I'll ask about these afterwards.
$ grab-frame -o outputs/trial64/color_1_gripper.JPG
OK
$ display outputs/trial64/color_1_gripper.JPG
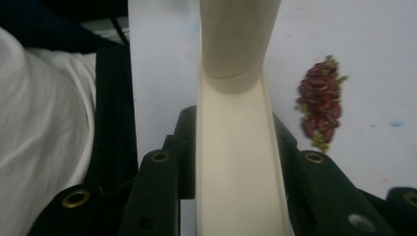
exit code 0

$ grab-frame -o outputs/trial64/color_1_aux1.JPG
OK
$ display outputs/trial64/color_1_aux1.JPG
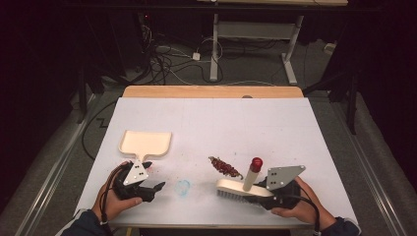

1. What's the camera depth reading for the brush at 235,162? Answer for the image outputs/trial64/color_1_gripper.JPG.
7.5 cm.
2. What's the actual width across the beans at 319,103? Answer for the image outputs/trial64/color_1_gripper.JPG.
4.0 cm.
